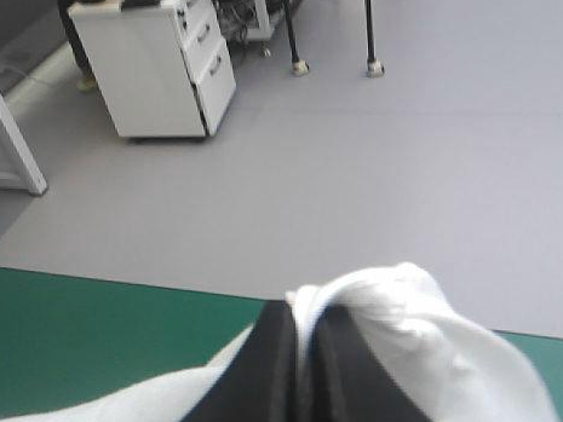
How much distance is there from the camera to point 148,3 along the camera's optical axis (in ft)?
6.730

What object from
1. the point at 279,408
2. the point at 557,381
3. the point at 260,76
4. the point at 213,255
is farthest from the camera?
the point at 260,76

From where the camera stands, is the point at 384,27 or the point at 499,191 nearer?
the point at 499,191

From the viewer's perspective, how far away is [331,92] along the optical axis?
2583mm

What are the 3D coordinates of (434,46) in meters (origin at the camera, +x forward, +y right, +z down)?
(2.742, 0.710, -0.767)

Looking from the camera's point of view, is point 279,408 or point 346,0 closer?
point 279,408

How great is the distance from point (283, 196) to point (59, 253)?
0.784 metres

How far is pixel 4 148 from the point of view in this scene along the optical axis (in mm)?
2262

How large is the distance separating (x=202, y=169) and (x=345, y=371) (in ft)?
7.336

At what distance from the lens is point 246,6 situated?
2.840 m

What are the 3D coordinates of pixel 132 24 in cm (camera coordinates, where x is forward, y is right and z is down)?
(211.2, -52.6, -66.0)

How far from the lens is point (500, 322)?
1.555m

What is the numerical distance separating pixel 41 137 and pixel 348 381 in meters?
2.824

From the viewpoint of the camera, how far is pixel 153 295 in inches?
30.33

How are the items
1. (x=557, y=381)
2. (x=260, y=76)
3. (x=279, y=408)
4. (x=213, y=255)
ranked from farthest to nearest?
1. (x=260, y=76)
2. (x=213, y=255)
3. (x=557, y=381)
4. (x=279, y=408)

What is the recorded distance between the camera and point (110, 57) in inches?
87.96

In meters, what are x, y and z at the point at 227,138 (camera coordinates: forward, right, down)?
(2.436, -0.222, -0.297)

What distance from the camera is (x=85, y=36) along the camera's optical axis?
218.8 centimetres

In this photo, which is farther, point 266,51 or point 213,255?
point 266,51

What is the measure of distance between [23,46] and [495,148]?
242.9 centimetres

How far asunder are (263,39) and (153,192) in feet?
3.685

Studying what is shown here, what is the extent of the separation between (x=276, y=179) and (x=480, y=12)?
5.005 ft

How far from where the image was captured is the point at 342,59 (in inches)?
109.93
